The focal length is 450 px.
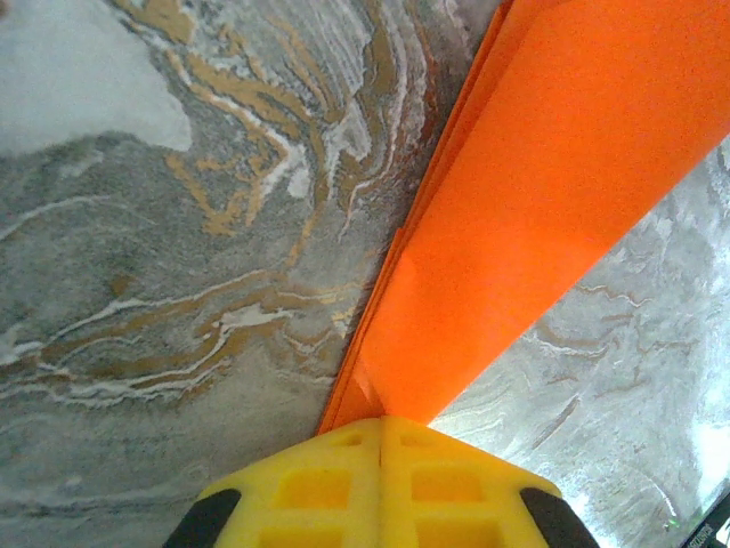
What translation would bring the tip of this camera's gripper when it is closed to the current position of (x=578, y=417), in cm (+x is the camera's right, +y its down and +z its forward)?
(7.0, 1.4, 6.0)

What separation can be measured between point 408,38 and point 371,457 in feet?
0.22

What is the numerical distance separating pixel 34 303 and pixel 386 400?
60 millimetres

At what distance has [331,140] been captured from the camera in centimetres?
6.9

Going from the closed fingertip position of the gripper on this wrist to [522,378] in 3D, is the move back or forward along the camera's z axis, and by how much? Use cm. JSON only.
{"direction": "forward", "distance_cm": 3.0}

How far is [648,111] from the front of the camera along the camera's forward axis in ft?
0.27

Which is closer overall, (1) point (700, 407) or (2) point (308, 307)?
(2) point (308, 307)

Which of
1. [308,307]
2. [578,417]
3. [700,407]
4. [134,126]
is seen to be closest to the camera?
[134,126]

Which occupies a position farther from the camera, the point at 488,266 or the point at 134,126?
the point at 488,266

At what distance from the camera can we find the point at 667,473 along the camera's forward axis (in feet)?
0.80

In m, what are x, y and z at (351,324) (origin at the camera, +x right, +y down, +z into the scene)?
(-0.003, 0.009, 0.082)

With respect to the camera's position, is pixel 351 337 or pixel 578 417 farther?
pixel 578 417

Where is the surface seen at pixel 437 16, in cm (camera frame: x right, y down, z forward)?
(1.1, -4.3, 7.4)

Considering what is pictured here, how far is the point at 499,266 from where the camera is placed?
0.290ft

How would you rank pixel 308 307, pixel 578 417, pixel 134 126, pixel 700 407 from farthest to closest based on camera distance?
pixel 700 407
pixel 578 417
pixel 308 307
pixel 134 126

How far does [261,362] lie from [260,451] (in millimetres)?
17

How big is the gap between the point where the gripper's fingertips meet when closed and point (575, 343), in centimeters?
7.5

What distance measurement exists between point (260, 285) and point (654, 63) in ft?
0.26

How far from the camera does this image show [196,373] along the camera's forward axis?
0.07m

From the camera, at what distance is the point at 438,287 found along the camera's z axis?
0.09 metres

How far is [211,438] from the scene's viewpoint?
7.2 cm

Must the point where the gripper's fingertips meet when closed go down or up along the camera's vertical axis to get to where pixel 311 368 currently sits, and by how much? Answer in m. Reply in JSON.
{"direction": "up", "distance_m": 0.018}

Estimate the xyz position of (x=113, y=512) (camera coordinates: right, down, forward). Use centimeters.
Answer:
(-3.8, 3.5, 6.5)

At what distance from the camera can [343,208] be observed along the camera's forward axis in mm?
74

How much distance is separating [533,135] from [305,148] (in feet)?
0.14

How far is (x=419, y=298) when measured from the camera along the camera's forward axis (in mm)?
85

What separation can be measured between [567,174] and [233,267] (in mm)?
63
